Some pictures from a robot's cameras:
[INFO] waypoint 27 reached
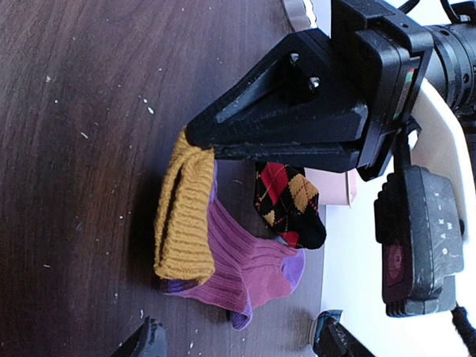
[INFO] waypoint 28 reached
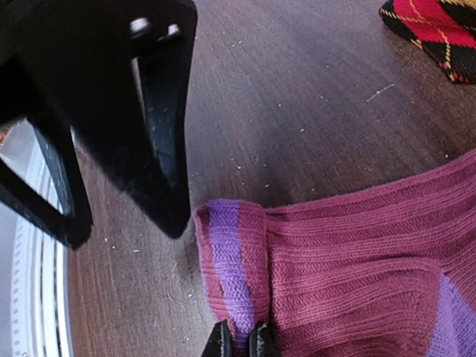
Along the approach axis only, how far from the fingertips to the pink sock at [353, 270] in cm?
0.7 centimeters
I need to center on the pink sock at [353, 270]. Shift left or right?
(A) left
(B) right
B
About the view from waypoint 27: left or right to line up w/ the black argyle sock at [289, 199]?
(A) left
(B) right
B
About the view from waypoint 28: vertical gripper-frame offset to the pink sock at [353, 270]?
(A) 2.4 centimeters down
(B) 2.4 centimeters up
B
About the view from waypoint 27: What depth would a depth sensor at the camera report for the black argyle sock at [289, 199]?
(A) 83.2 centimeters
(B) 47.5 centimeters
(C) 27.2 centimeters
C
